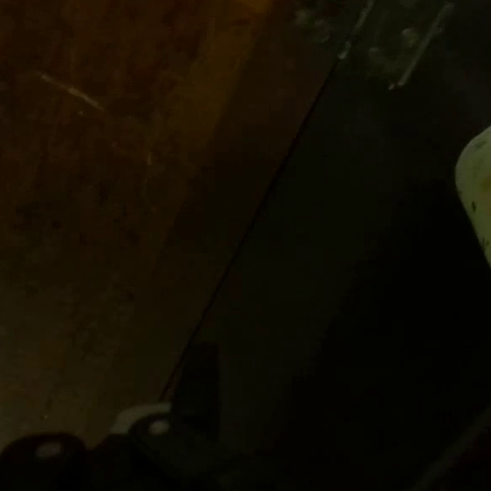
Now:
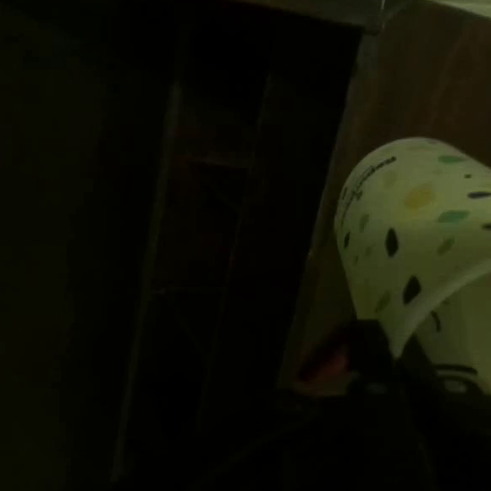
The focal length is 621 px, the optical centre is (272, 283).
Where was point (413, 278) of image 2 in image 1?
moved
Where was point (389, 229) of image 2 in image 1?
moved
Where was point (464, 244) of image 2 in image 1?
moved
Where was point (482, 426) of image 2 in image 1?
on the gripper
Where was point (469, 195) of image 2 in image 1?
moved
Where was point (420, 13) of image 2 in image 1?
out of view
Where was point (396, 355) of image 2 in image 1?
on the gripper
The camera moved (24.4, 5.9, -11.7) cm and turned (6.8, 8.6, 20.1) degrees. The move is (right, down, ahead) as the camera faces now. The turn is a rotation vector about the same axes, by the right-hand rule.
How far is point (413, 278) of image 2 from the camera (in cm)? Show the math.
In image 1: it moved, so can't triangulate
Depth by eye ≈ 15.8 cm
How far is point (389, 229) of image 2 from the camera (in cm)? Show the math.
In image 1: it moved, so can't triangulate
Depth by eye ≈ 18.2 cm
